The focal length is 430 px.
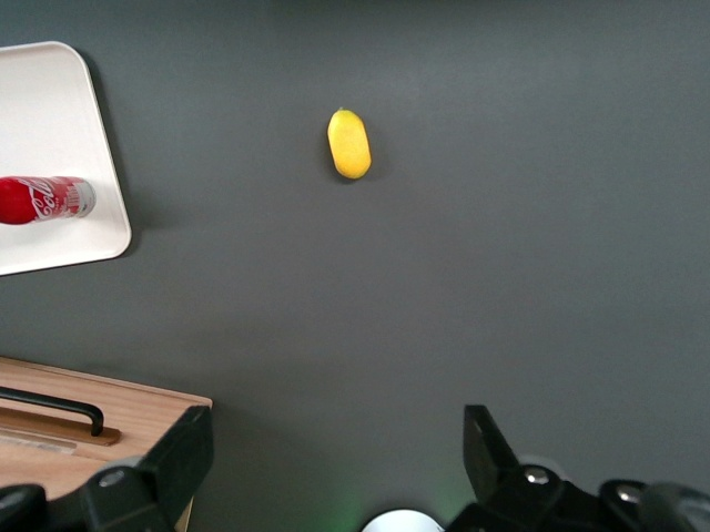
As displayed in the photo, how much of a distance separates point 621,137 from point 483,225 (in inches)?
8.87

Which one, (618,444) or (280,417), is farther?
(618,444)

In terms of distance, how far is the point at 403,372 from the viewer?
0.63 metres

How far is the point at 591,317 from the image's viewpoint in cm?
63.5

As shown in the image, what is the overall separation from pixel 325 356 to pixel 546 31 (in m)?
0.53

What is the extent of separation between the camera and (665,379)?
0.67 m

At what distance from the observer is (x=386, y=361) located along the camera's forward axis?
0.62 m

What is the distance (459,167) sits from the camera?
57.7 centimetres

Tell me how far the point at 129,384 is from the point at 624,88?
79.4 centimetres

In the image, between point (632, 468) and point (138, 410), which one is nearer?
point (138, 410)

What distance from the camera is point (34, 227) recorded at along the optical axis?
1.806ft

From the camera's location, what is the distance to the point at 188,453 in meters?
0.12

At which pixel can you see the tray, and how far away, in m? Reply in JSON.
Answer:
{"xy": [49, 121], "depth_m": 0.527}

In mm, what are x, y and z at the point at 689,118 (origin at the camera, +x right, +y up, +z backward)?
(456, 206, -586)

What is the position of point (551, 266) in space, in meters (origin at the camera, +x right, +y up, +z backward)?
(0.277, 0.000, -0.614)

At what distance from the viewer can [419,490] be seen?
0.67 m

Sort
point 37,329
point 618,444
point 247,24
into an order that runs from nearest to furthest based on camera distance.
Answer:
point 247,24, point 37,329, point 618,444

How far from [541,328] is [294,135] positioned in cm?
44.8
